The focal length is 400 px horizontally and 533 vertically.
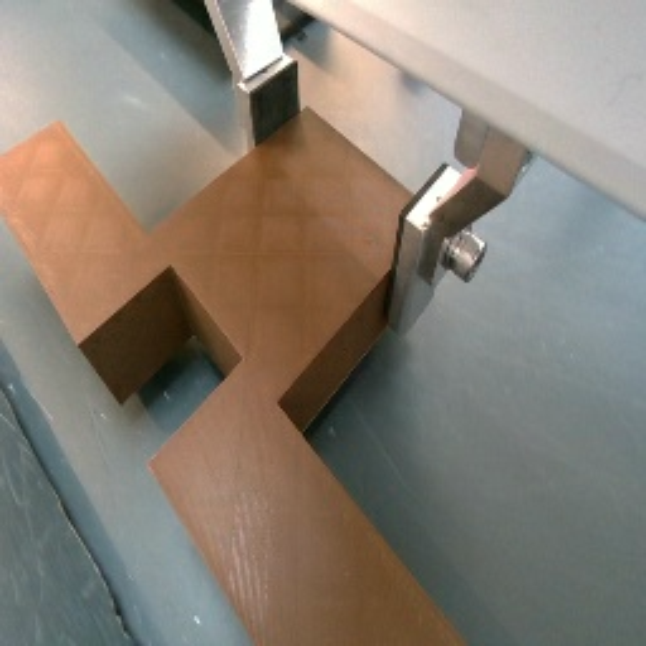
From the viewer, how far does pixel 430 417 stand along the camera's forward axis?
143 millimetres

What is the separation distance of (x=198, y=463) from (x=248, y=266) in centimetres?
5.0

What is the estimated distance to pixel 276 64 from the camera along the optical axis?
0.149 meters

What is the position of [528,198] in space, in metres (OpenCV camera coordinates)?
(0.103, -0.045, 0.188)

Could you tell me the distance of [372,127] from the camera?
20.7 centimetres

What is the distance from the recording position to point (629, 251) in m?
0.176

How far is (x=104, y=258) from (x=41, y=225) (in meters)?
0.026

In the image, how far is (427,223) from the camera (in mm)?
109

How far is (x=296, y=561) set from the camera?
0.089 meters

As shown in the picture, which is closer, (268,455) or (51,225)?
(268,455)

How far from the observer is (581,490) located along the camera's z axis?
13.3 cm

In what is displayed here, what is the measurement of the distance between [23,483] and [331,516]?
3.84 inches

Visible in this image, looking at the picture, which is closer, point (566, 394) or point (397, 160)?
point (566, 394)

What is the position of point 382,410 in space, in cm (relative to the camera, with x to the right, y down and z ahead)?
(2.4, 2.4, 14.4)

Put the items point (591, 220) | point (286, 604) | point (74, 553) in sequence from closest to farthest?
point (286, 604) < point (74, 553) < point (591, 220)

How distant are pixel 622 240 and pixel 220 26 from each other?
18.5cm

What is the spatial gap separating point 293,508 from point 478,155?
0.080 m

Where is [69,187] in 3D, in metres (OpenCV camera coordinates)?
(-0.089, -0.036, 0.140)

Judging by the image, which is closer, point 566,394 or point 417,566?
point 417,566

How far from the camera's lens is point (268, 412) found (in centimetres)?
10.5

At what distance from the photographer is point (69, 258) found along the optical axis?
12.7 cm

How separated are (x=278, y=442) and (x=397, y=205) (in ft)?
0.257

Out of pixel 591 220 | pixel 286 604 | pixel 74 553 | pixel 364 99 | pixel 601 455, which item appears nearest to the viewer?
pixel 286 604
